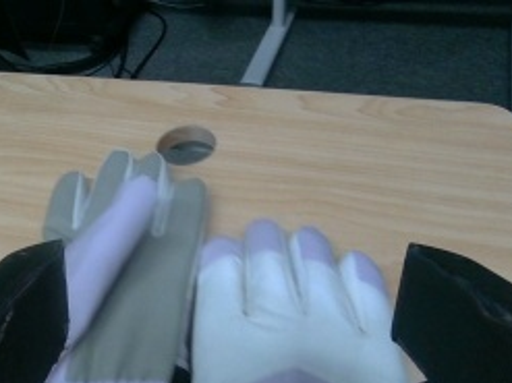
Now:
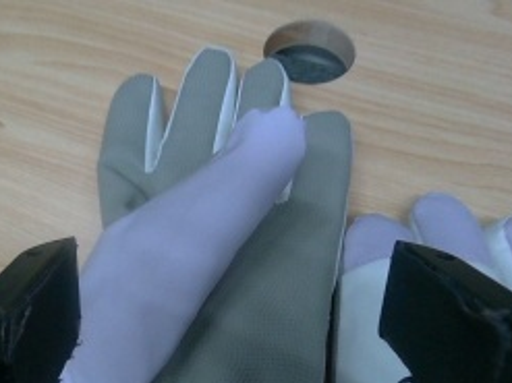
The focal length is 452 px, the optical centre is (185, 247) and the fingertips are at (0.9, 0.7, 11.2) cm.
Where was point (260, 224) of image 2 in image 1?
[136, 248]
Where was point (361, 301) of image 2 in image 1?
[209, 285]
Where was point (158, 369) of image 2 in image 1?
[79, 337]
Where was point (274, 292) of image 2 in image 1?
[152, 286]
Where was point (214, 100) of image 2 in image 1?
[117, 181]
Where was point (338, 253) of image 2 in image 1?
[196, 260]
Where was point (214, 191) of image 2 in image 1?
[103, 228]
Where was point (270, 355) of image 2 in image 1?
[149, 320]
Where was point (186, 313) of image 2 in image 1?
[93, 301]
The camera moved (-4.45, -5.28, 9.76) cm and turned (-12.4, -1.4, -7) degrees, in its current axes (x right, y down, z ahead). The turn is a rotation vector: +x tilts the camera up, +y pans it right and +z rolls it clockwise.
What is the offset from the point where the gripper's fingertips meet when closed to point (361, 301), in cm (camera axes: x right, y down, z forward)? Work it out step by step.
Same point in image 1: (209, 285)
Lens distortion: small
Corrected for the turn = (209, 285) rotated by (12.4, 1.4, 7) degrees = (221, 190)
Parallax in x = 221 - 361 = -140 px
Pixels from centre = 221 - 185 = 36 px
Depth = (focal length · move right - pixels from centre · move ahead) / parallax = (452 · (-4.45) - 36 · 9.76) / (-140) = (-2011.4 - 351.36) / (-140) = -2362.76 / (-140) = 16.9 cm
Right of the camera = (x - centre x) · depth / focal length = (361 - 185) · 16.9 / 452 = 6.6 cm
Down from the camera = (y - centre y) · depth / focal length = (301 - 247) · 16.9 / 452 = 2.0 cm
Offset = (right, down, depth) - fingertips = (6.6, 2.0, 16.9) - (0.9, 0.7, 11.2) = (5.7, 1.3, 5.7) cm
Between the fingers? no
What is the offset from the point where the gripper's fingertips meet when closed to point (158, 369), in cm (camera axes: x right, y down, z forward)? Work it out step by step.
Same point in image 1: (79, 337)
Lens distortion: small
Corrected for the turn = (79, 337) rotated by (12.4, 1.4, 7) degrees = (88, 225)
Parallax in y = 225 - 369 = -144 px
Pixels from centre = 225 - 247 = -22 px
Depth = (focal length · move down - pixels from centre · move ahead) / parallax = (452 · (-5.28) - (-22) · 9.76) / (-144) = (-2386.56 - (-214.72)) / (-144) = -2171.84 / (-144) = 15.1 cm
Right of the camera = (x - centre x) · depth / focal length = (158 - 185) · 15.1 / 452 = -0.9 cm
Down from the camera = (y - centre y) · depth / focal length = (369 - 247) · 15.1 / 452 = 4.1 cm
Offset = (right, down, depth) - fingertips = (-0.9, 4.1, 15.1) - (0.9, 0.7, 11.2) = (-1.8, 3.4, 3.9) cm
Between the fingers? no
